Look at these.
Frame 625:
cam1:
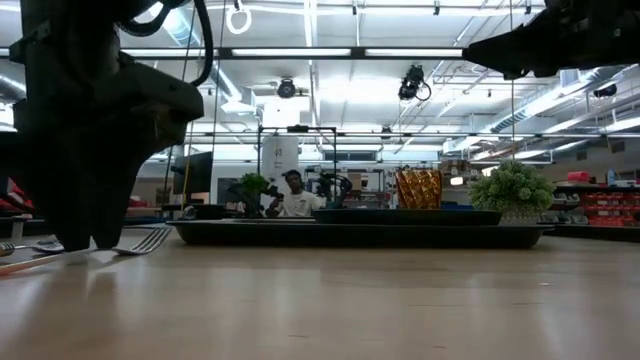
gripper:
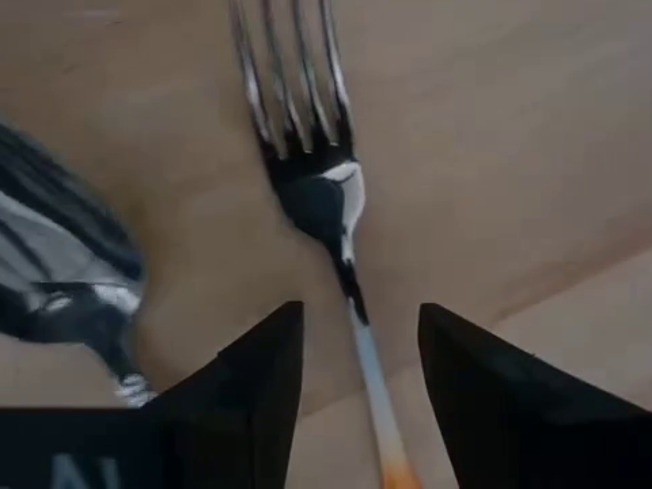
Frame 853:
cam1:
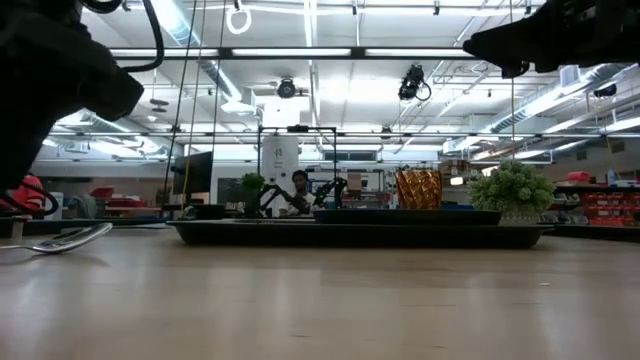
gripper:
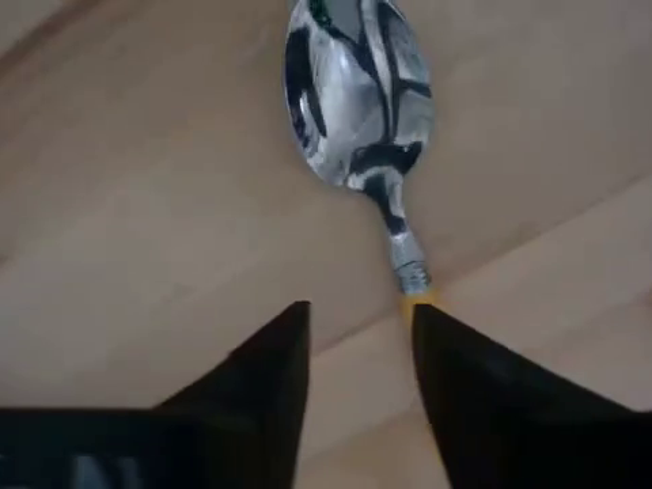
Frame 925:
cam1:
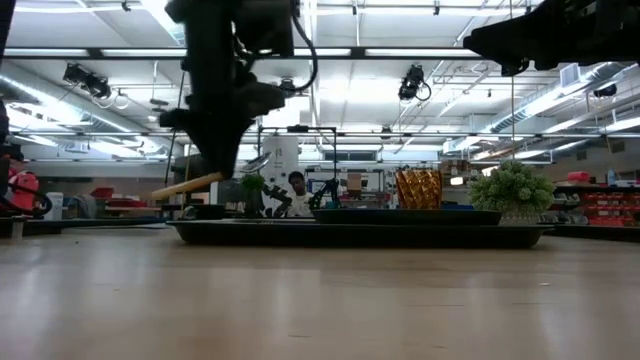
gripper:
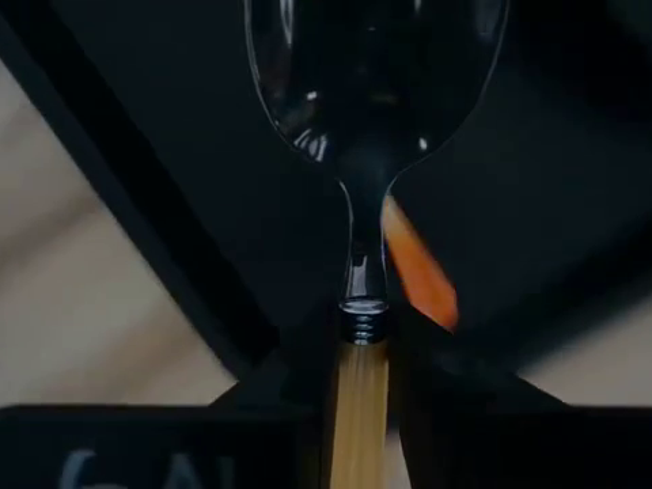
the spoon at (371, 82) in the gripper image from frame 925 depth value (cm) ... 9.3
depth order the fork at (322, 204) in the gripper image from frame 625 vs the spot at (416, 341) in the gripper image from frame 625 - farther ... spot at (416, 341) in the gripper image from frame 625
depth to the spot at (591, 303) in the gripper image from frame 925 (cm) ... 17.8
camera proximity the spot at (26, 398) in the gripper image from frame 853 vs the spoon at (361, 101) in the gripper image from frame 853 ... spoon at (361, 101) in the gripper image from frame 853
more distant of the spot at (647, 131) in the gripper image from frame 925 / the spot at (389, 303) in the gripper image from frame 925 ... spot at (647, 131) in the gripper image from frame 925
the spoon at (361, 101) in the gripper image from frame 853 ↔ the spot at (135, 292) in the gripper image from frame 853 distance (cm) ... 10.7
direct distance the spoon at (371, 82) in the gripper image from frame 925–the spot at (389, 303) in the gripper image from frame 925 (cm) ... 4.9
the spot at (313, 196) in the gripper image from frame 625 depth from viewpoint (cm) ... 10.6
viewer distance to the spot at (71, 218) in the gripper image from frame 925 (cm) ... 17.5
